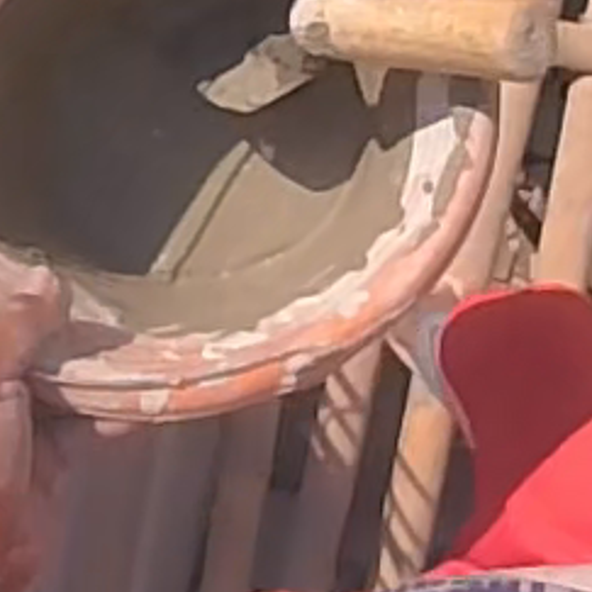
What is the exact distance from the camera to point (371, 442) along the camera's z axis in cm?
140.1

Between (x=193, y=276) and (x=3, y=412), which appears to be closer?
(x=3, y=412)

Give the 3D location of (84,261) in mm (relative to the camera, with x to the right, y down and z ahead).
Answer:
(-107, -18, 701)

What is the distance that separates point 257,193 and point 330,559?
2.554ft

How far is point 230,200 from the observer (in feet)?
2.348

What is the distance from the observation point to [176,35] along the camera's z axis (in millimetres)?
704

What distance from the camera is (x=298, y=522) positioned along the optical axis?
142.7 cm

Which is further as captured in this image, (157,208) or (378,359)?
(378,359)

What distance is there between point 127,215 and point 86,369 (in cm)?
17.1

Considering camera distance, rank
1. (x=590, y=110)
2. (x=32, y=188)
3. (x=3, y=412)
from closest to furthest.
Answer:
(x=3, y=412), (x=32, y=188), (x=590, y=110)

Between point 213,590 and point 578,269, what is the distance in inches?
21.32

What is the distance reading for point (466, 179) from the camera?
1.833ft

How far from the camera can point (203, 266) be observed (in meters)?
0.724

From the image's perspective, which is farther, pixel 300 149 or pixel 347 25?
pixel 300 149

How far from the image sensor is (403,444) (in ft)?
4.561

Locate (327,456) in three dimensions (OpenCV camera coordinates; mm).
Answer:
(33, 163, 1410)

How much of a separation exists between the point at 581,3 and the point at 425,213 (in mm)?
836

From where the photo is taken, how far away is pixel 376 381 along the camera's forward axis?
1388mm

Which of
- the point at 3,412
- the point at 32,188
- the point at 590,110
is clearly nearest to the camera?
the point at 3,412

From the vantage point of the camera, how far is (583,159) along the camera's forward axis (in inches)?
52.98

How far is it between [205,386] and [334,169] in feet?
0.597

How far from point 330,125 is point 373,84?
0.032m

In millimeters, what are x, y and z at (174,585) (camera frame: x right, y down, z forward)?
(-184, 441, 2160)
